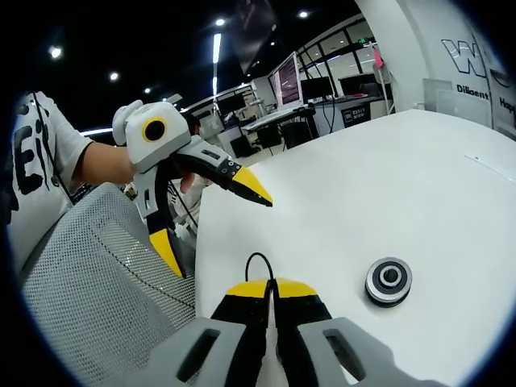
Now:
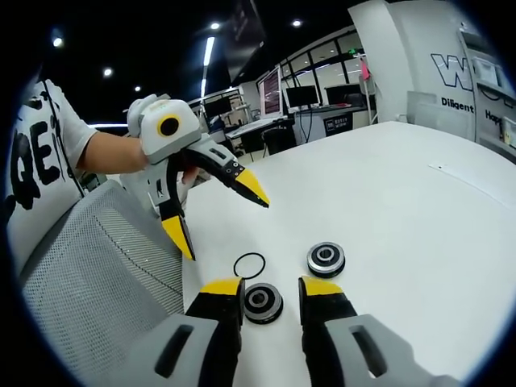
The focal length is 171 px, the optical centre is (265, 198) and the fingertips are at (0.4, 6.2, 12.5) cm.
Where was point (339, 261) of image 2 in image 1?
[405, 286]
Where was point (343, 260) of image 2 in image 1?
[409, 283]
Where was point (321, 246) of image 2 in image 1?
[384, 264]
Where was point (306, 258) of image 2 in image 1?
[365, 280]
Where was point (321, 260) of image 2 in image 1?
[385, 284]
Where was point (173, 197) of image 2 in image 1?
[162, 208]
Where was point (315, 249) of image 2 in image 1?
[377, 268]
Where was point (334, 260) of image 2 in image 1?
[401, 284]
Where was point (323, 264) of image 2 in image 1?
[387, 290]
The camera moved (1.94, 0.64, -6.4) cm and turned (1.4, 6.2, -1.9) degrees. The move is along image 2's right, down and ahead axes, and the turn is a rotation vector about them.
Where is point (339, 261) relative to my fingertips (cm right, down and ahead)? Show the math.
In image 1: (405, 286)
Lens distortion: too large to triangulate
Depth ≈ 15.6 cm
Right of the camera ≈ 7.5 cm
Down from the camera ≈ 6.5 cm
Offset = (right, down, depth) − fingertips = (7.5, 6.5, 15.6) − (0.4, 6.2, 12.5) = (7.1, 0.3, 3.1) cm
If I closed now, would that point be between the fingertips? no
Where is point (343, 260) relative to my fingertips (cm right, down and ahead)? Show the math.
In image 1: (409, 283)
Lens distortion: too large to triangulate
Depth ≈ 15.9 cm
Right of the camera ≈ 8.3 cm
Down from the camera ≈ 6.5 cm
Offset = (right, down, depth) − fingertips = (8.3, 6.5, 15.9) − (0.4, 6.2, 12.5) = (7.9, 0.3, 3.4) cm
If I closed now, would that point be between the fingertips? no
